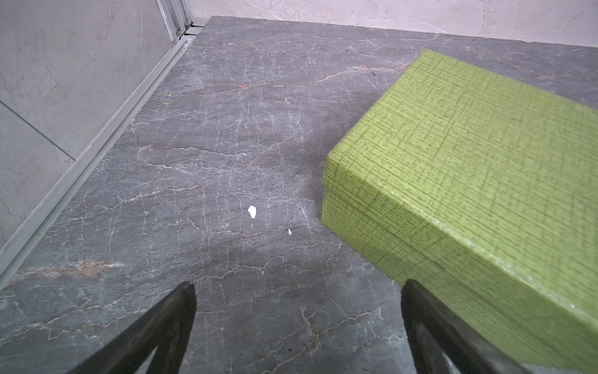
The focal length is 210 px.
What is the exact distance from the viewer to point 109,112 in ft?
0.919

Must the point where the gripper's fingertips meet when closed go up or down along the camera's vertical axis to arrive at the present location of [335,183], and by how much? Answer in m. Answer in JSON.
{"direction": "up", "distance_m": 0.048}

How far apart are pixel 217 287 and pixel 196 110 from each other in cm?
17.6

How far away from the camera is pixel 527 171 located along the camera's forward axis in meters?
0.102

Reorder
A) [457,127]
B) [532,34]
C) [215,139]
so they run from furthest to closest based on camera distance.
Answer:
[532,34] → [215,139] → [457,127]

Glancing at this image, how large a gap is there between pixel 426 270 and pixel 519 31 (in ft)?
1.536

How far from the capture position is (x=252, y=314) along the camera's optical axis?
0.427ft

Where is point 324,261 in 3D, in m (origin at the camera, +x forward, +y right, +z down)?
(0.148, 0.018, 0.056)

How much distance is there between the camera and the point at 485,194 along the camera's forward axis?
94 millimetres

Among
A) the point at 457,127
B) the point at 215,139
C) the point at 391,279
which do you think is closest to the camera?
the point at 457,127

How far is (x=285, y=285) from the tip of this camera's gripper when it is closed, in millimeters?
49

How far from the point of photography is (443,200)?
0.092 m

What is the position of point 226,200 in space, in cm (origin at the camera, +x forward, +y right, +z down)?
(17.2, -5.9, 1.8)

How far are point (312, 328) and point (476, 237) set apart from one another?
0.099m

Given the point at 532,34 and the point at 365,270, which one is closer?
the point at 365,270

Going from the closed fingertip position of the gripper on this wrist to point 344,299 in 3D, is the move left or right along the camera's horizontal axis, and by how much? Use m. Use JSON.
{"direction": "right", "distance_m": 0.030}

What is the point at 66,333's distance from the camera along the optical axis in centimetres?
12.3

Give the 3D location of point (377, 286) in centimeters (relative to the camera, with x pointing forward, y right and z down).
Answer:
(14.0, 5.3, 6.9)

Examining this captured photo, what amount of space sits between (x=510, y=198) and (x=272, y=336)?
14.0cm

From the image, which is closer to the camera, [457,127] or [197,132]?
[457,127]

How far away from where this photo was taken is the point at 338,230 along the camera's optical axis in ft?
0.493

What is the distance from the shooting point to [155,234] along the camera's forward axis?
6.14 inches

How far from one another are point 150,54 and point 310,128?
0.311 metres

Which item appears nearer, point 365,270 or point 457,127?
point 457,127

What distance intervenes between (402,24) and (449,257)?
1.301ft

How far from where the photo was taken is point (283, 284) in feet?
0.459

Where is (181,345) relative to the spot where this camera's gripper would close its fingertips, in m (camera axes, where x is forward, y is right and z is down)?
(-0.004, -0.049, 0.017)
